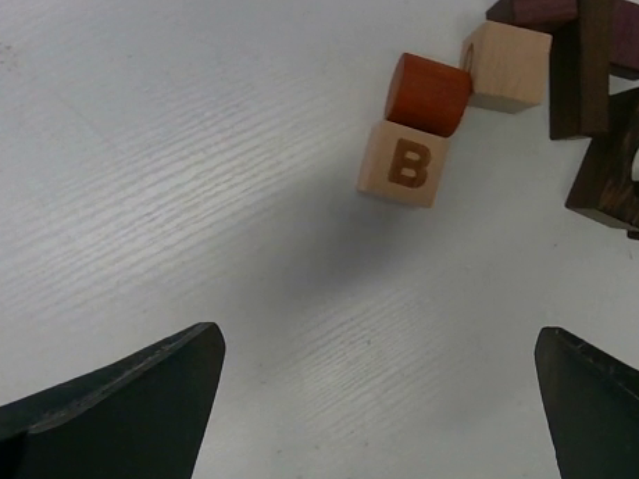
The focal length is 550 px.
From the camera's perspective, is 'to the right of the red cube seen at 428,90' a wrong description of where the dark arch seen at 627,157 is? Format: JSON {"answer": "no"}
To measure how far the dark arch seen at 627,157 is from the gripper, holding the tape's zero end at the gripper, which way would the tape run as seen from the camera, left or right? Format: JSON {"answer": "right"}
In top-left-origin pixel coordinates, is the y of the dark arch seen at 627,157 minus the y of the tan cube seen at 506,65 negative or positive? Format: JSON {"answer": "positive"}
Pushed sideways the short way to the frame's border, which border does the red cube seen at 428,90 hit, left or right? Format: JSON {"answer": "right"}
